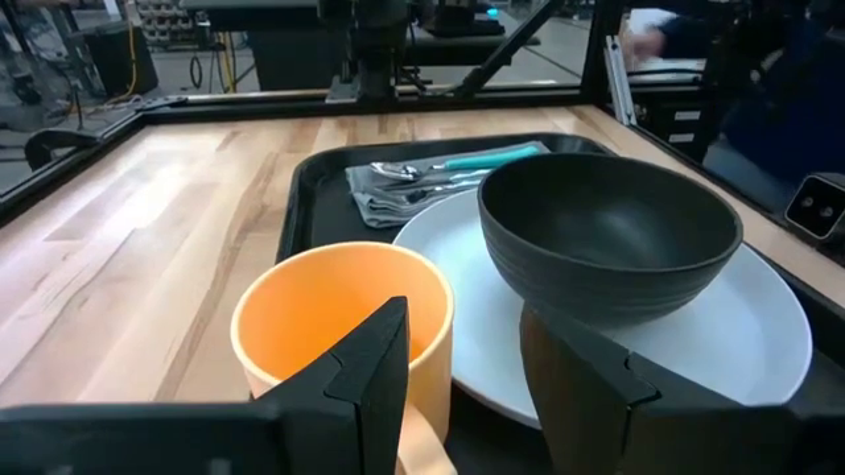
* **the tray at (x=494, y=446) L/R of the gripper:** Right.
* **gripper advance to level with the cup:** 8.2 cm.
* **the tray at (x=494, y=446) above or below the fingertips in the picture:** Below.
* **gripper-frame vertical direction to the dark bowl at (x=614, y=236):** Down.
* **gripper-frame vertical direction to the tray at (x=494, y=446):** Down.
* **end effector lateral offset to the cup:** Left 6.3 cm.
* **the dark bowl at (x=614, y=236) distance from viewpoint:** 32.1 cm.
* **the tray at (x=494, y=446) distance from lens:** 22.3 cm.
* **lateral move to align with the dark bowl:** Right 13.1 cm.
